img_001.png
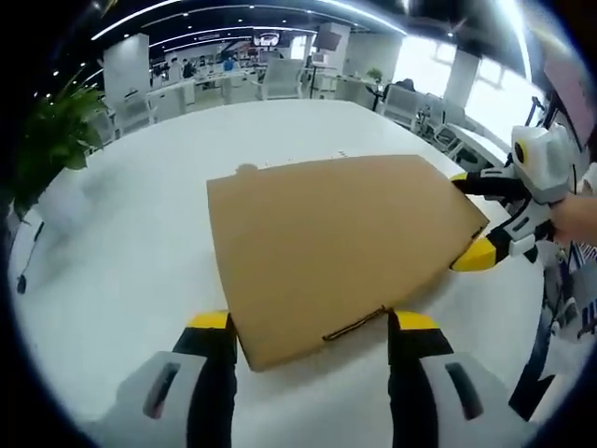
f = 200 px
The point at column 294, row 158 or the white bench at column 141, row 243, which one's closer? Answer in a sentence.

The white bench at column 141, row 243 is the nearer one.

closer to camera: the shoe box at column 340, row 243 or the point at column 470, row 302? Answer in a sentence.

The shoe box at column 340, row 243 is nearer the lens.

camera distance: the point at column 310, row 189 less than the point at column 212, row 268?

yes

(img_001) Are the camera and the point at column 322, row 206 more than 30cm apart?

no

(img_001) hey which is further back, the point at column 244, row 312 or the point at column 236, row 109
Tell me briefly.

The point at column 236, row 109, I'd say.

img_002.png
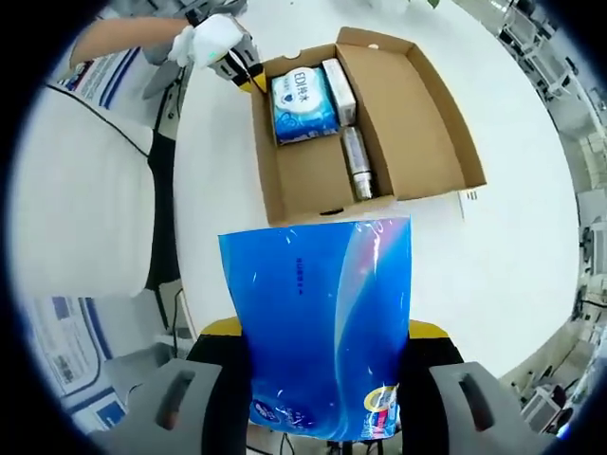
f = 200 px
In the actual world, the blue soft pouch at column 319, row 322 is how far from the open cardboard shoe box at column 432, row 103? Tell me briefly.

Around 36.0cm.

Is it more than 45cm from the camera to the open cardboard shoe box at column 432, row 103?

no

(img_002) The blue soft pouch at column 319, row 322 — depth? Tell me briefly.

Roughly 7.5cm from the viewpoint.

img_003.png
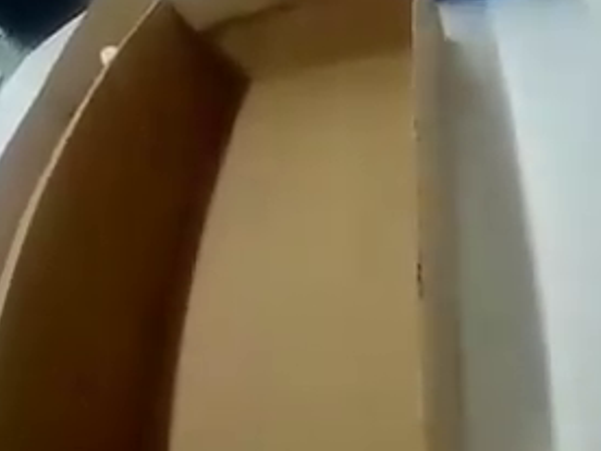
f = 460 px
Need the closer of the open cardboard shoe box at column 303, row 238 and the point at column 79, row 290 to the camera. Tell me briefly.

Pretty sure it's the point at column 79, row 290.

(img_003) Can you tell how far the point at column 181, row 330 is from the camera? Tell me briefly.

Close to 22.1cm.

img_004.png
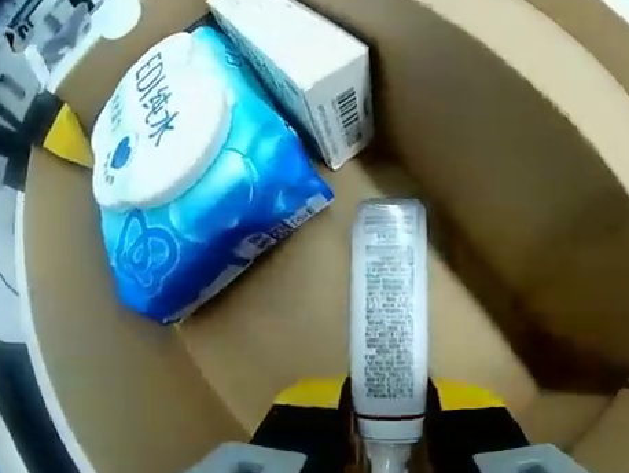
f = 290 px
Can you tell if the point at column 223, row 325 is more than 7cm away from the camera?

yes

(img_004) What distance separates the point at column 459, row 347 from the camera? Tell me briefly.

Estimated at 10.9cm.

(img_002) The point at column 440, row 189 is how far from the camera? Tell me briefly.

About 23.0cm.

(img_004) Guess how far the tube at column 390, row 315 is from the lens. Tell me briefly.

Approximately 9.5cm.

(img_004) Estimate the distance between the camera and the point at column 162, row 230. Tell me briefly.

Close to 9.5cm.

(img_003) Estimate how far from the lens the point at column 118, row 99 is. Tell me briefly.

Close to 22.1cm.

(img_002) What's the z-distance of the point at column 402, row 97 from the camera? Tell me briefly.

23.2cm.

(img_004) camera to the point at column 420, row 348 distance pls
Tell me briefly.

Its depth is about 9.0cm.

